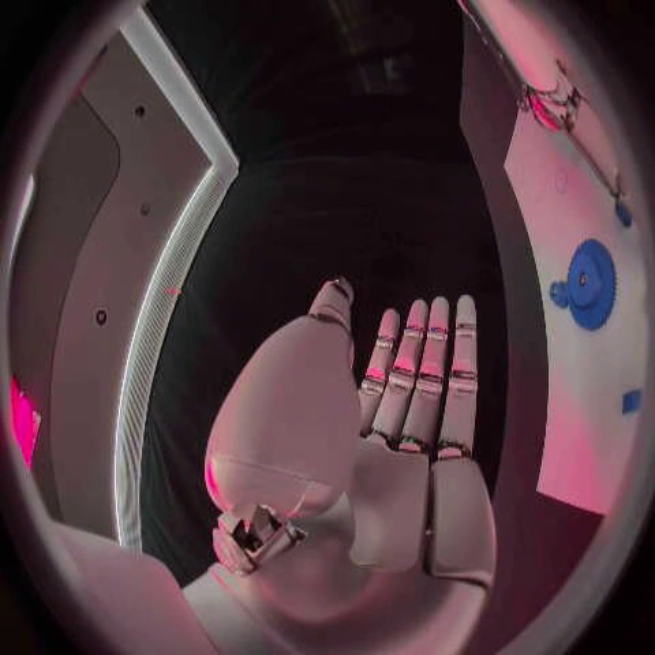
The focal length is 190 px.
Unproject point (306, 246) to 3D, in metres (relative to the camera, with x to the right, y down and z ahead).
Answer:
(-0.105, -0.295, 0.810)

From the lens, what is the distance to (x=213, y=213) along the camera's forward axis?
1.128m

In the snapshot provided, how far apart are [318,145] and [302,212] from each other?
568mm

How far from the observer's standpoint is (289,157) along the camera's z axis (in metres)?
1.153

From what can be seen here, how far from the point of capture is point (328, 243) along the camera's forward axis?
789 mm

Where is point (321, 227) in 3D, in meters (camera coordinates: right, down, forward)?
(-0.039, -0.381, 0.833)

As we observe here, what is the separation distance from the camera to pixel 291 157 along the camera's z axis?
114.7cm

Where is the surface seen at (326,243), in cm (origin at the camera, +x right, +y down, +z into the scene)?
(-1.2, -29.8, 79.1)

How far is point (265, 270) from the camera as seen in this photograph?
0.808m

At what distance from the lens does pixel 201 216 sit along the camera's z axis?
1049 millimetres

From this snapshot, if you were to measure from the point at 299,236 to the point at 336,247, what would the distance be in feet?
0.648

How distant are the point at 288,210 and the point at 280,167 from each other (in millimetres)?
509

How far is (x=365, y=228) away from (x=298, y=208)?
393 mm

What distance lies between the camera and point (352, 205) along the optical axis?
0.839 m

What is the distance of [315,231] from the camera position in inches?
32.71

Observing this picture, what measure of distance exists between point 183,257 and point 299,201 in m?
0.798

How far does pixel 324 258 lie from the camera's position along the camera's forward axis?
76.5cm

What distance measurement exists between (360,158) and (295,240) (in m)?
0.637
